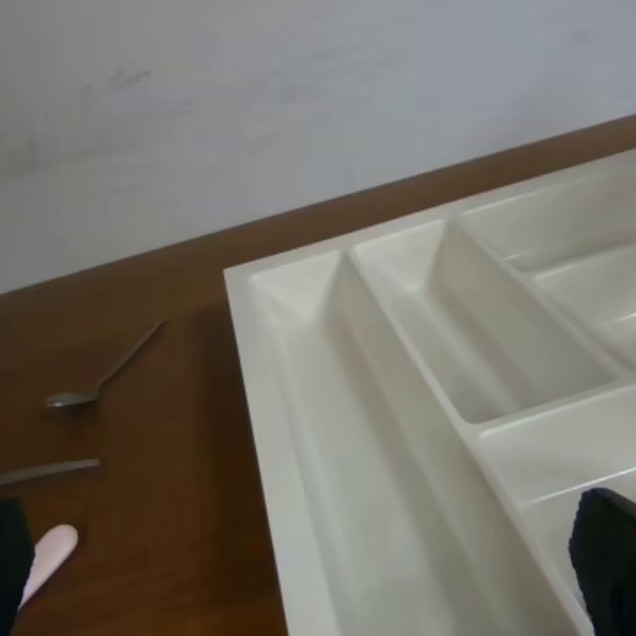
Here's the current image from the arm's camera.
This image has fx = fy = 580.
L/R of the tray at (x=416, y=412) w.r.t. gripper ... Right.
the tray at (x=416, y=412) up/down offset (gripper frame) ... Down: 0.104 m.
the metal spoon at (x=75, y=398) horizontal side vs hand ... Left.
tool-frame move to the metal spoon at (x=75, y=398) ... Left: 0.171 m, then down: 0.166 m, then forward: 0.282 m.
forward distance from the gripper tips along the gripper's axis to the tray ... 0.179 m.
